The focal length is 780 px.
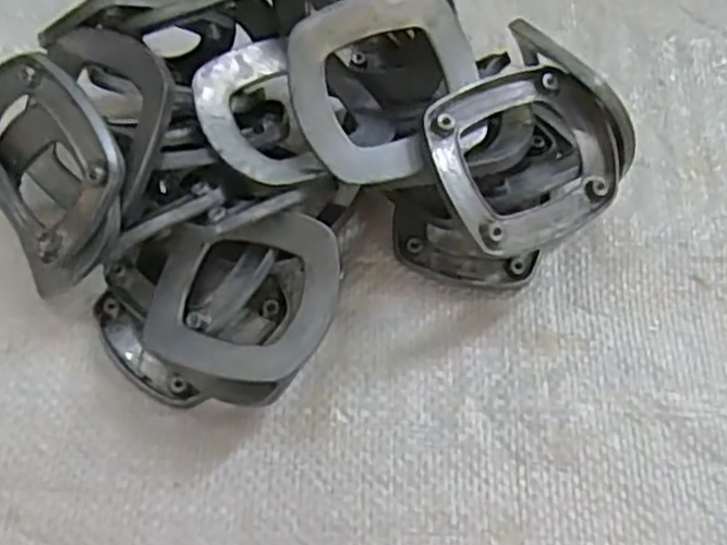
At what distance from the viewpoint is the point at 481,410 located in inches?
10.41

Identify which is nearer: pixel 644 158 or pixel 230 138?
pixel 230 138

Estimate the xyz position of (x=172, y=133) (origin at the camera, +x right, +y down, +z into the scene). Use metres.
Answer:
(-0.064, -0.047, 0.263)

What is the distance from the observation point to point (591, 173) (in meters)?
0.252

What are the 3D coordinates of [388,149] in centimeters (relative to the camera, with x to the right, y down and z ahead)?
(0.8, -3.9, 25.0)

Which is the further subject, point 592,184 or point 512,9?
point 512,9

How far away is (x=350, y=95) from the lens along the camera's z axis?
0.909ft

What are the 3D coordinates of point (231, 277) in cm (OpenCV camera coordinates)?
(-4.3, 0.2, 25.6)

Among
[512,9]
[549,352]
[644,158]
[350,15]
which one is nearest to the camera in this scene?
[350,15]

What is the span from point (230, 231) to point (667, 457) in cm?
16.3

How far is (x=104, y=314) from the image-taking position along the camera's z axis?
0.272 metres

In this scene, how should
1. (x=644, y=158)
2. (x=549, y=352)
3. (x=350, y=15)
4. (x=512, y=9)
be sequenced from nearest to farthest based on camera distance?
(x=350, y=15)
(x=549, y=352)
(x=644, y=158)
(x=512, y=9)

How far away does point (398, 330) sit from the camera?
0.907ft

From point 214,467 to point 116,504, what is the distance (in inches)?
1.27

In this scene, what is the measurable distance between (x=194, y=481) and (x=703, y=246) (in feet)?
0.663

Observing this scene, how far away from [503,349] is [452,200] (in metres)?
0.065

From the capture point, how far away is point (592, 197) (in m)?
0.251

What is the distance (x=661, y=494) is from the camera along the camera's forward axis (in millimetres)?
253

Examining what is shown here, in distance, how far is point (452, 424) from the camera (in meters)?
0.262

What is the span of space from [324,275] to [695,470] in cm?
14.1

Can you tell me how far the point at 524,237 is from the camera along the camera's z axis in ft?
0.798

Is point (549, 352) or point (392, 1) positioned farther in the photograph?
point (549, 352)

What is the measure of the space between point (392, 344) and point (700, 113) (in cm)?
16.6
